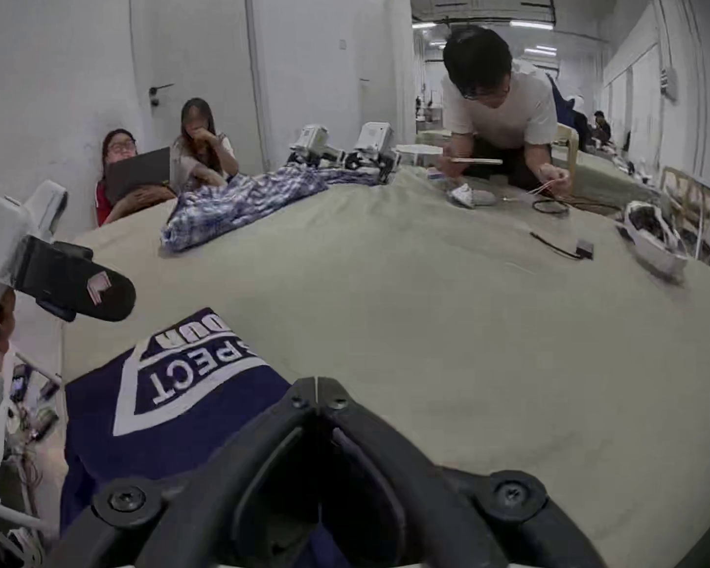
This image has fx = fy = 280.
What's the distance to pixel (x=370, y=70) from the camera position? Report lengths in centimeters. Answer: 237.8 centimeters.
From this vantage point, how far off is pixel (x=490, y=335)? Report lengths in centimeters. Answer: 29.7 centimeters.
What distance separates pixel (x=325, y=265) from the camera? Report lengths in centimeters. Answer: 41.8 centimeters.
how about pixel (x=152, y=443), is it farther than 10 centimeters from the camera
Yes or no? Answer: Yes.
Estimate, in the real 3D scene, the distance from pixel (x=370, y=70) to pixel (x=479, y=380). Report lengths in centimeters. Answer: 315.8 centimeters.
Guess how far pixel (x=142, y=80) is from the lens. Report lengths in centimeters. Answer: 98.7 centimeters.
